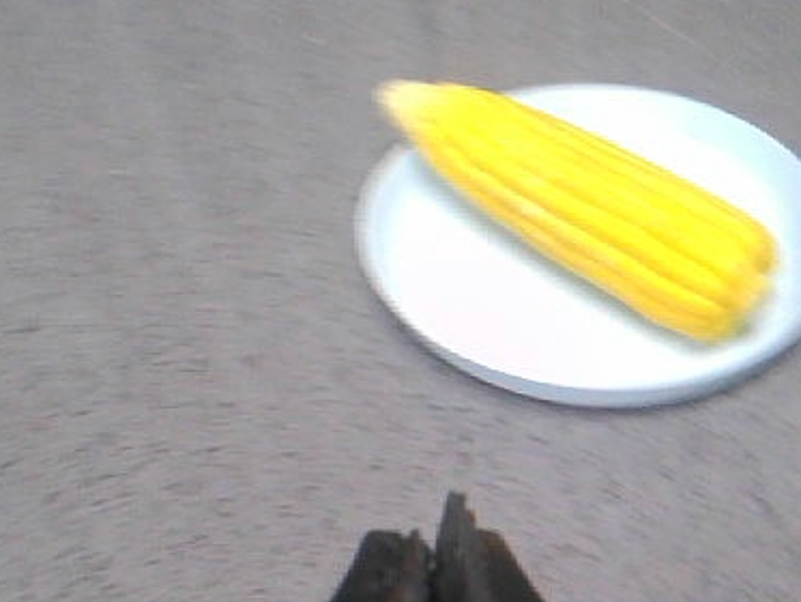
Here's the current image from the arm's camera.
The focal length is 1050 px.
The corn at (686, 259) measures 4.9cm across.
